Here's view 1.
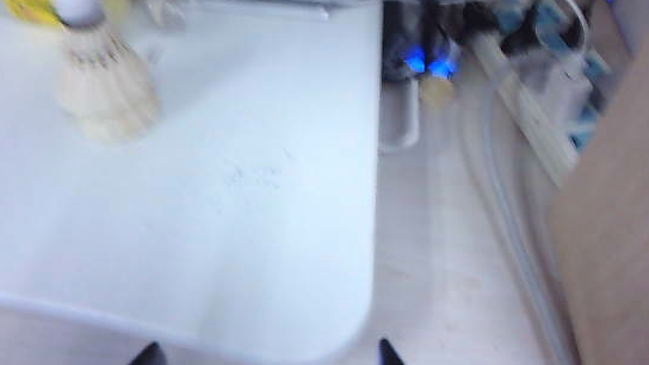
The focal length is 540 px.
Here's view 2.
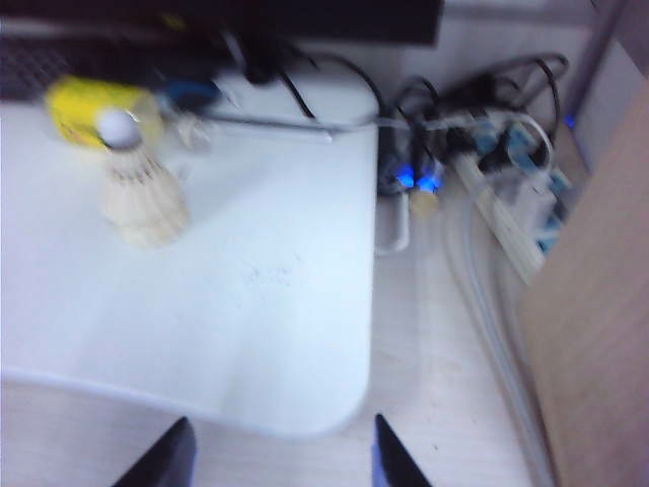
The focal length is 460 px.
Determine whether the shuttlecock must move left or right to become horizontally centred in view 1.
right
